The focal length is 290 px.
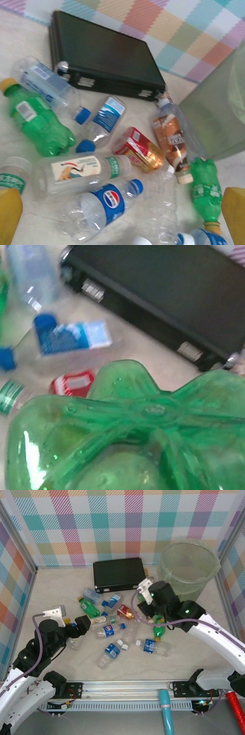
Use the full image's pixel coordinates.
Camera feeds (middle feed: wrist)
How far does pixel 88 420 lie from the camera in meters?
0.080

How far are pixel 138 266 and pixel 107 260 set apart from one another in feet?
0.153

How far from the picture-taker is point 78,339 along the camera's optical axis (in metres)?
0.381

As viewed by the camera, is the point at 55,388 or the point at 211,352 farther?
the point at 211,352

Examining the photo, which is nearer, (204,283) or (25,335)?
(25,335)

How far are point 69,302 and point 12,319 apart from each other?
8.8 cm

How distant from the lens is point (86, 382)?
1.147 feet

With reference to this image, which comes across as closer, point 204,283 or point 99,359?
point 99,359

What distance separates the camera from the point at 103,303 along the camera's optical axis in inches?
18.01

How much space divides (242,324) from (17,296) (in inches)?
12.77

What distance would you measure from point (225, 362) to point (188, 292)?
0.121 meters

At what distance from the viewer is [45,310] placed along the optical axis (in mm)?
418

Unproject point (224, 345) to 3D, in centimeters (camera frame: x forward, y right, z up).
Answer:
(40.7, 14.4, 3.1)

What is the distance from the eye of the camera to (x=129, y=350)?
17.76 inches

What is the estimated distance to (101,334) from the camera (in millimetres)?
393

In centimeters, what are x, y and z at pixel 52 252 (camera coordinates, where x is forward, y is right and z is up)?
(51.3, -11.5, 19.0)

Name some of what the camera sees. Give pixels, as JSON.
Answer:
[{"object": "green bottle", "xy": [159, 470]}]

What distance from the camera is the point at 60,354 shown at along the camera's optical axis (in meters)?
0.369
